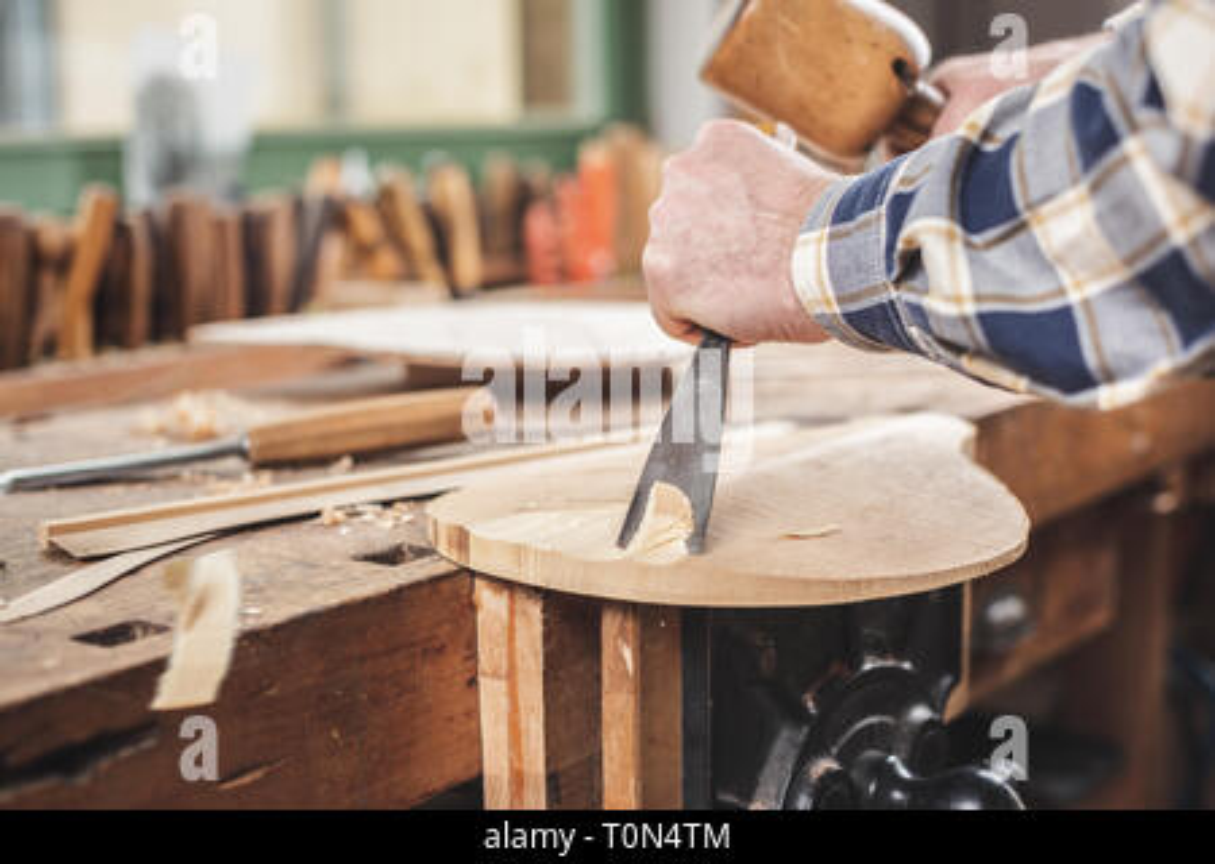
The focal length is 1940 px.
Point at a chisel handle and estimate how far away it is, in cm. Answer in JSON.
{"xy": [371, 425], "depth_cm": 128.5}
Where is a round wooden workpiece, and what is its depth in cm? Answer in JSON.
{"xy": [760, 519], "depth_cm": 107.5}
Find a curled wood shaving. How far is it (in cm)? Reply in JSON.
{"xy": [665, 525], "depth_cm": 103.4}
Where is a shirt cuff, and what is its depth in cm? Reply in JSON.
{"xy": [851, 265], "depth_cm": 99.1}
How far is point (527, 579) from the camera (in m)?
1.028
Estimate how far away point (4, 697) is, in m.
0.856
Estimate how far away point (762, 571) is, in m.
0.989
